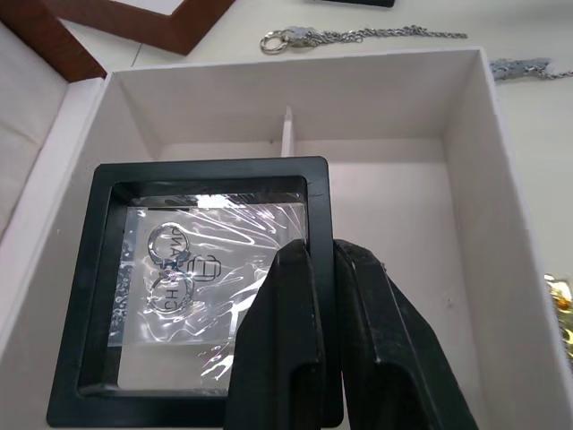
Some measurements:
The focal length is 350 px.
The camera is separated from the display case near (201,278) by 9.8 cm.
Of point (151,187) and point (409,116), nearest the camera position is point (151,187).
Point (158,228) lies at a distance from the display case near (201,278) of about 2.1 cm.
